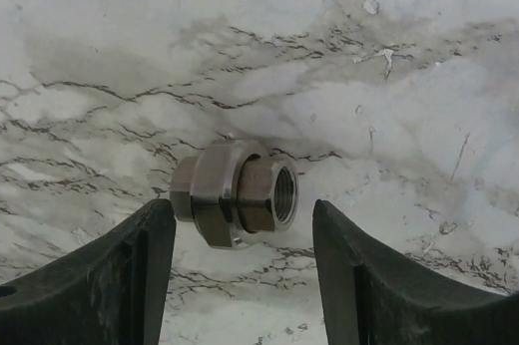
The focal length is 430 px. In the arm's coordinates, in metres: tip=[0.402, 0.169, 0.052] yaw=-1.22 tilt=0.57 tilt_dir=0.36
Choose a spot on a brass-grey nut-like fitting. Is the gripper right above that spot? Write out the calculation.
Brass-grey nut-like fitting: at (235, 194)
Where the gripper would land: (241, 209)
Error right in the picture ≈ -0.002 m
Error up in the picture ≈ 0.006 m
Picture right, in the arm's axes = (cos(yaw), sin(yaw)) = (cos(-1.22), sin(-1.22)) = (0.344, -0.939)
Picture up, in the arm's axes = (-sin(yaw), cos(yaw)) = (0.939, 0.344)
Move = error right × picture right + error up × picture up = -0.002 × (0.344, -0.939) + 0.006 × (0.939, 0.344) = (0.005, 0.004) m
Target = tip + move = (0.402, 0.169) + (0.005, 0.004) = (0.407, 0.173) m
Length of the move = √(0.005² + 0.004²) = 0.006 m
Lined up (within 0.02 m)? 0.006 < 0.02, so yes
